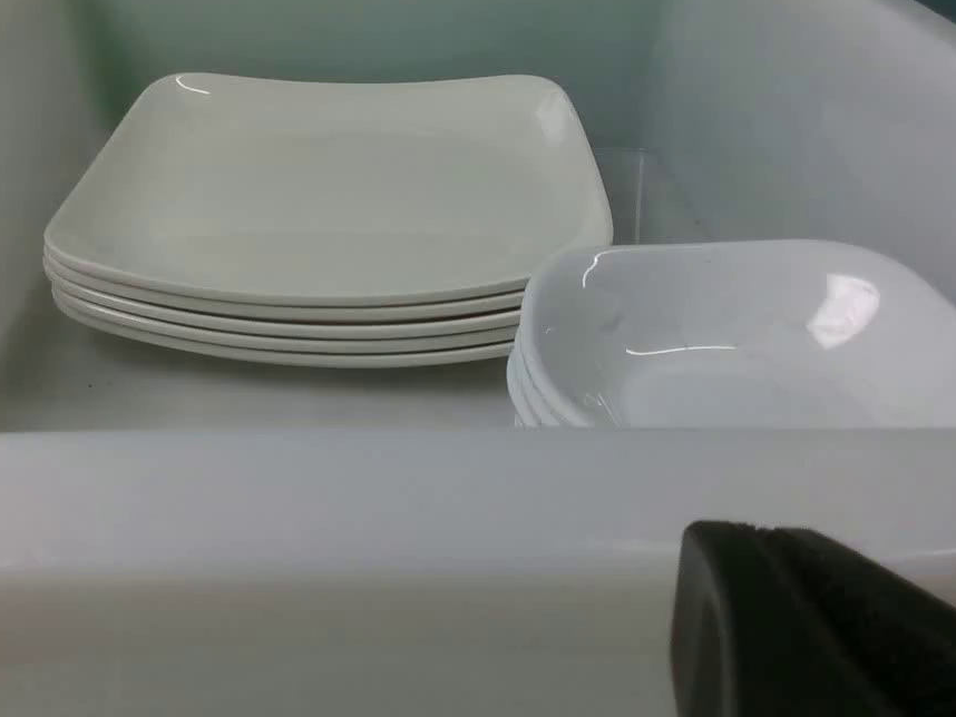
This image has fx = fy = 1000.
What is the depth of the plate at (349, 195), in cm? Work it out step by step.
Physical span ~ 23.6 cm
Edge pixels: (76, 188), (604, 192)
Span in the image = sqrt((604 - 76)**2 + (192 - 188)**2) = 528 px
Depth = focal length * physical span / span in the image = 1000 * 23.6 / 528 = 44.7 cm
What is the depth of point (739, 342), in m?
0.295
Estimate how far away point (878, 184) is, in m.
0.351
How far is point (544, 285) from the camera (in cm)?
28.4
